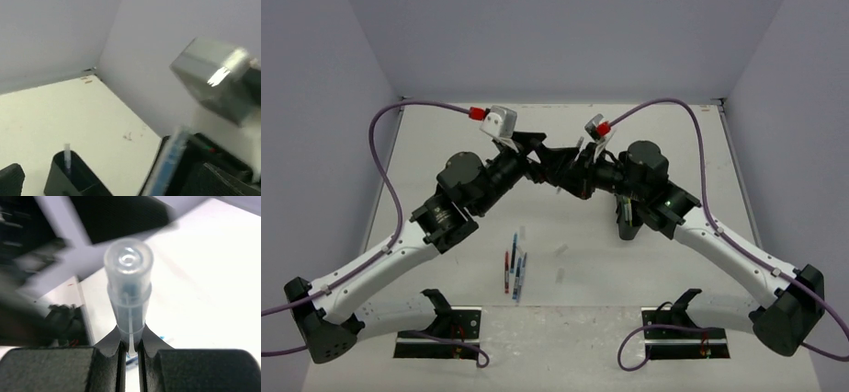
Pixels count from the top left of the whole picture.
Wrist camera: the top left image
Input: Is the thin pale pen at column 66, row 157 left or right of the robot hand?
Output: left
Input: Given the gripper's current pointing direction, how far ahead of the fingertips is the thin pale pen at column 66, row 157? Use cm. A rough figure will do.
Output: 25 centimeters
